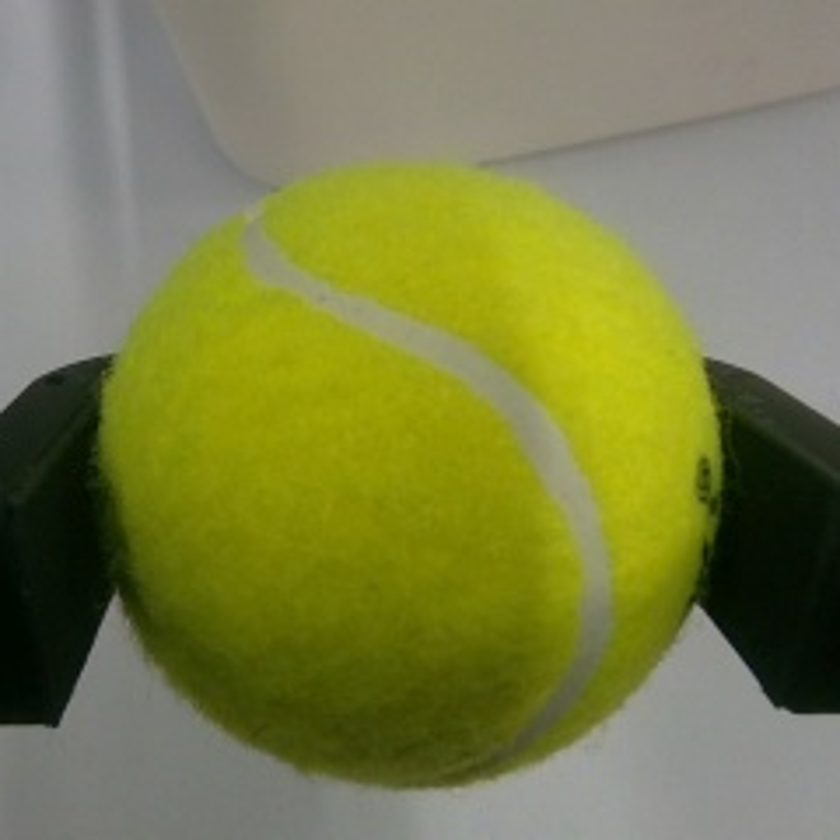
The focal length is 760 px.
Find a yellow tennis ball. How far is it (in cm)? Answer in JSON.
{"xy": [411, 428], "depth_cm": 6.8}
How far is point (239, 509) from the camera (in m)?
0.070
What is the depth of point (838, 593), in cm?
7.3
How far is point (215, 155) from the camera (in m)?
0.275
